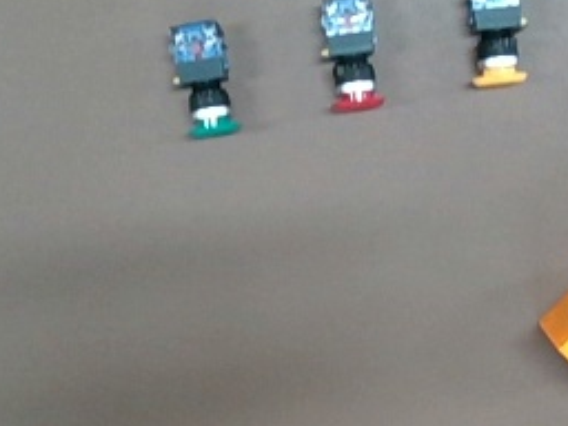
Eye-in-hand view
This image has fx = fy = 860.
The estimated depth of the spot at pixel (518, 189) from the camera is 64.2 cm.
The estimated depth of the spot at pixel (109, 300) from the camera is 68.3 cm.
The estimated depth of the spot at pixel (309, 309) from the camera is 66.9 cm.
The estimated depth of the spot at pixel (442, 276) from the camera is 65.6 cm.
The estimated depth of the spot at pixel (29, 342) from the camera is 69.3 cm.
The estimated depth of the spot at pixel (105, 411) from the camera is 69.6 cm.
